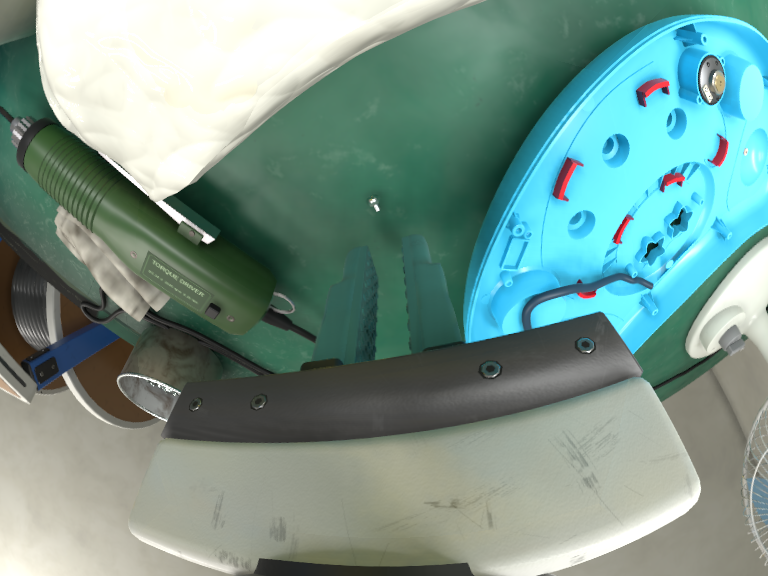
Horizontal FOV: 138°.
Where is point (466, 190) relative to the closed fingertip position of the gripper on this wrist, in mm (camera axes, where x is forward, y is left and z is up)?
(1, -39, 35)

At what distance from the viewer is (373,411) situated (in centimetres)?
5.7

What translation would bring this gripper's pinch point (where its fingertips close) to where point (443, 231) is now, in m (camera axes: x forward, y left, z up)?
(0.017, -0.030, 0.017)

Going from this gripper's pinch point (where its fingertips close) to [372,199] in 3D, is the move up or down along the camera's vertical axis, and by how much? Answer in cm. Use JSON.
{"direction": "up", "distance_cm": 2.9}

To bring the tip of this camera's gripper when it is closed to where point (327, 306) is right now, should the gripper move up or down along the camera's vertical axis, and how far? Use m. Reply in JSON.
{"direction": "down", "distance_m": 0.021}

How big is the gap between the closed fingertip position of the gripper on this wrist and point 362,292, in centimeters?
4.0

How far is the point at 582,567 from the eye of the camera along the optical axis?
0.672 metres

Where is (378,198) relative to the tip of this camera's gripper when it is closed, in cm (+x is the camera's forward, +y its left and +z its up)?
(-0.1, 0.5, 3.0)

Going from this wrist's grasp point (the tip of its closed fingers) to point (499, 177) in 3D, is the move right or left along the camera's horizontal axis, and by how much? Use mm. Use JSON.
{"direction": "right", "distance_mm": 56}

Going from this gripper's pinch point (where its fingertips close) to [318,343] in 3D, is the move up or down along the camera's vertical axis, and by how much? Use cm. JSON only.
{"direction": "down", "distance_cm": 3.1}

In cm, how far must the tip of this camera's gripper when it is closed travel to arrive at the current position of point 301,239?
5.3

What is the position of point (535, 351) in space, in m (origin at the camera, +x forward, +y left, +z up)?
(0.058, -0.030, -0.013)

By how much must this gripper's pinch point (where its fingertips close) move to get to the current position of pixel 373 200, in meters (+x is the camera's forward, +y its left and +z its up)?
(-0.002, 0.008, 0.028)

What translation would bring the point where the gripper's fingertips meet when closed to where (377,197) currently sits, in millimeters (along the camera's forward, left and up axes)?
(-1, 6, 30)

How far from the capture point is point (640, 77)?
91 millimetres

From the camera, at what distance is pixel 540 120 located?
0.107 meters

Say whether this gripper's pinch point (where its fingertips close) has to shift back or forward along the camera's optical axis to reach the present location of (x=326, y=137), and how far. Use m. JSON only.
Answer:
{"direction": "back", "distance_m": 0.020}
